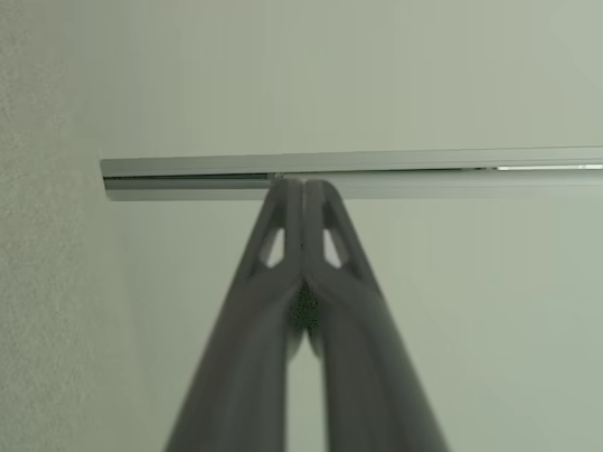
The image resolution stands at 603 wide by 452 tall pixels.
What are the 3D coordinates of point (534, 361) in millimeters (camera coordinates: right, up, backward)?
(335, -194, -804)

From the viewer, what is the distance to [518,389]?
2.721 ft

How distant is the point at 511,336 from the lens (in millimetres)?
784

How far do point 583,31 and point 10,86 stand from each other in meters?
0.551

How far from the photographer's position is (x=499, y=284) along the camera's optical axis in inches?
29.31

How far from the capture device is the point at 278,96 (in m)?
0.619

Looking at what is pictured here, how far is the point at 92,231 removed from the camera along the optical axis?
36.4 centimetres

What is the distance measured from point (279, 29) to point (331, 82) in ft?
0.271

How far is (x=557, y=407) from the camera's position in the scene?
0.845 meters

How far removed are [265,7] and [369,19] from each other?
11.2 cm

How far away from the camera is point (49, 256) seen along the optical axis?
311 mm

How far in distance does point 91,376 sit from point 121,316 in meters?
0.062

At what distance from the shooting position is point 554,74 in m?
0.587

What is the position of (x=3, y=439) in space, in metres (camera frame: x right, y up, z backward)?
(-0.138, -0.099, -0.268)

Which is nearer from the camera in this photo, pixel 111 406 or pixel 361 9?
pixel 111 406

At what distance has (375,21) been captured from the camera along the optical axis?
22.29 inches

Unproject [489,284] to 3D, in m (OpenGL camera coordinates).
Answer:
(0.253, -0.078, -0.744)

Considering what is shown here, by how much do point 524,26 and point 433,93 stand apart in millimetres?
119
